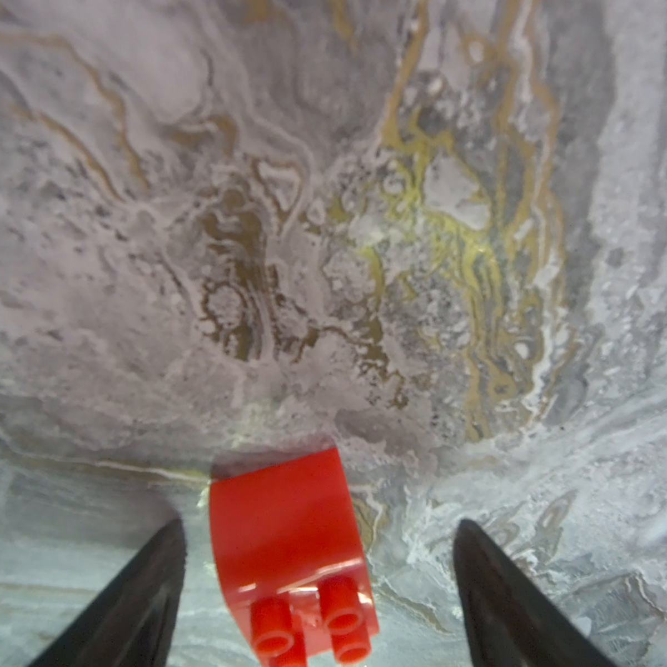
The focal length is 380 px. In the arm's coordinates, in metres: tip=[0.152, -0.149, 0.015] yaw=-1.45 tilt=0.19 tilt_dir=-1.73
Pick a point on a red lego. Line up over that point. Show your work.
Red lego: pixel (293, 573)
Going straight down, the gripper lands at: (317, 543)
Gap right in the image ≈ -0.007 m
Gap up in the image ≈ 0.007 m, ignoring height (the point only appears below the landing spot because of the viewpoint)
Image right, in the arm's axes = (cos(yaw), sin(yaw)) = (cos(-1.45), sin(-1.45)) = (0.121, -0.993)
Image up, in the arm's axes = (-sin(yaw), cos(yaw)) = (0.993, 0.121)
Move = gap right * image right + gap up * image up = -0.007 * (0.121, -0.993) + 0.007 * (0.993, 0.121) = (0.006, 0.008) m
Goal = tip + move = (0.152, -0.149) + (0.006, 0.008) = (0.158, -0.141) m
Length of the move = sqrt(0.006^2 + 0.008^2) = 0.010 m
Lined up to begin with (within 0.02 m)? 0.010 < 0.02, so yes
